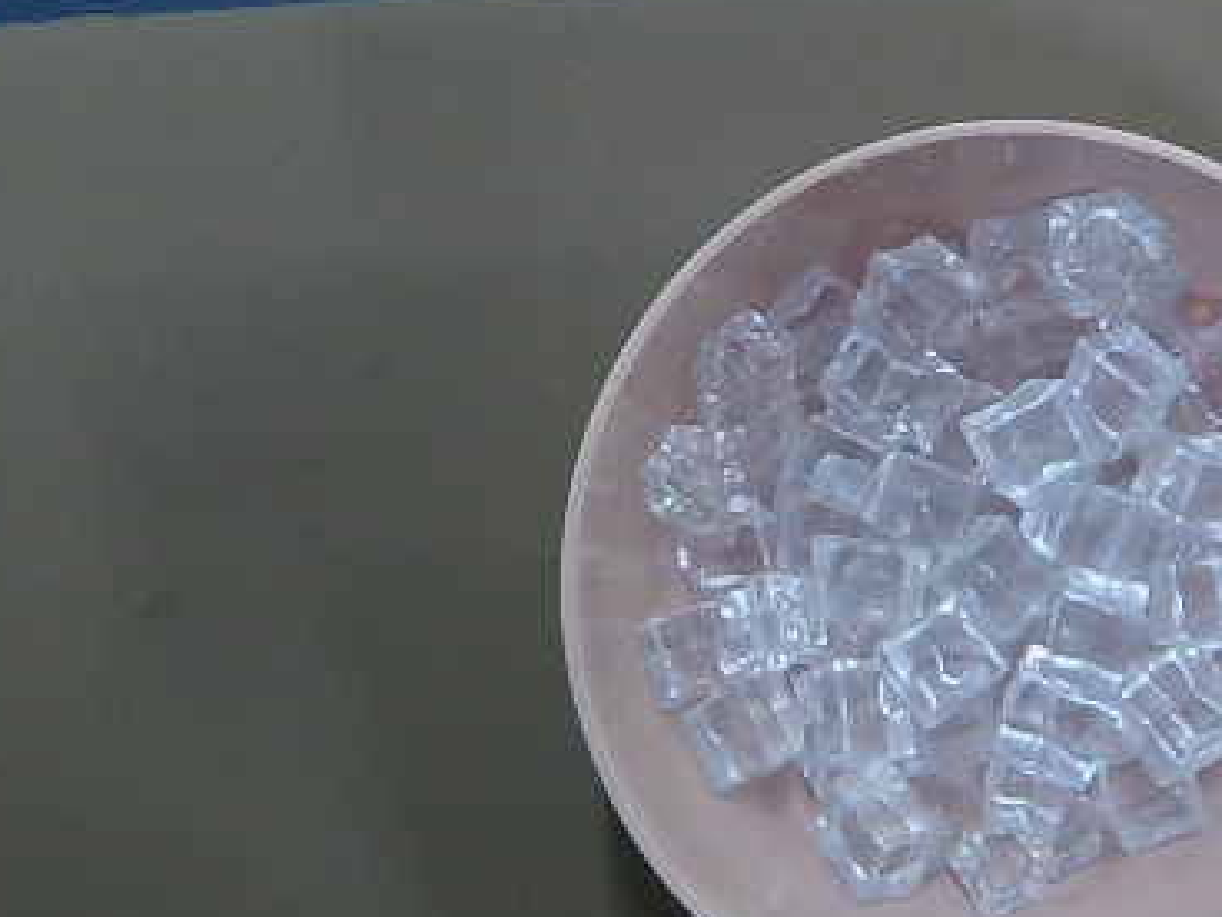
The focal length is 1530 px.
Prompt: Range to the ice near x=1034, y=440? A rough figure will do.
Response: 38 cm.

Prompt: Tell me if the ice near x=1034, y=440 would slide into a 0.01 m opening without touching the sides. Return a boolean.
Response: False

